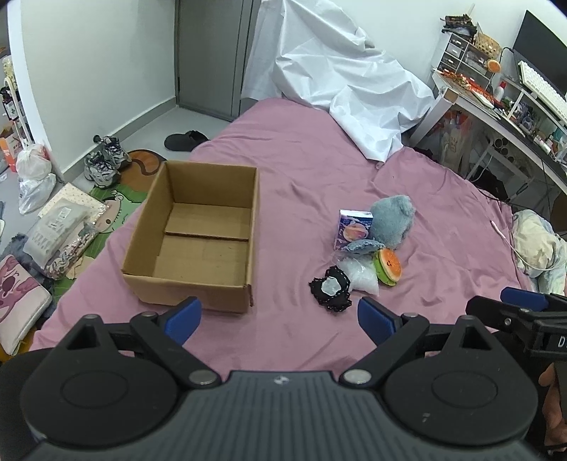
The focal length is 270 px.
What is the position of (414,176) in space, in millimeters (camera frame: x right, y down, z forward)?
(323, -147, 569)

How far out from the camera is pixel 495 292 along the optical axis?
0.400 metres

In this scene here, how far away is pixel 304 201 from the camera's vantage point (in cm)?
45.9

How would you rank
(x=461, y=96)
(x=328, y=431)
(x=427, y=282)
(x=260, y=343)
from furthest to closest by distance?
(x=461, y=96), (x=427, y=282), (x=260, y=343), (x=328, y=431)

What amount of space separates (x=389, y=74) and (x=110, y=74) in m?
1.204

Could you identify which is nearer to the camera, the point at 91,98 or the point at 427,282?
the point at 427,282

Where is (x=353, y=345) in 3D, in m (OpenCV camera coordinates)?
(0.095, 0.141, 0.315)

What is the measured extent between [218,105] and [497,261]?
4.887 ft

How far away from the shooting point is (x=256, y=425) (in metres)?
0.044

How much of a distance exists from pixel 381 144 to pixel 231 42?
1003mm

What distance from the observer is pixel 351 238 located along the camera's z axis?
39.1 cm

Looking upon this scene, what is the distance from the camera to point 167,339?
7.5 cm

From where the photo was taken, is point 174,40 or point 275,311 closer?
point 275,311

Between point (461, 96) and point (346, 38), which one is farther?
point (346, 38)

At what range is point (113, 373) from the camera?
53 mm

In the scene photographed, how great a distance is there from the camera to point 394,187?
1.750ft

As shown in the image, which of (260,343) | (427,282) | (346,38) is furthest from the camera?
(346,38)

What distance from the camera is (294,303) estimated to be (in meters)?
0.354

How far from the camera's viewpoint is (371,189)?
1.668ft

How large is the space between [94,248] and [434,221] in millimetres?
1047

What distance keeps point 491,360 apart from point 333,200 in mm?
432

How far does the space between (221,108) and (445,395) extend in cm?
158.0

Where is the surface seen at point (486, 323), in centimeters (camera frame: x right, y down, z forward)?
(13.2, 5.5, 12.4)
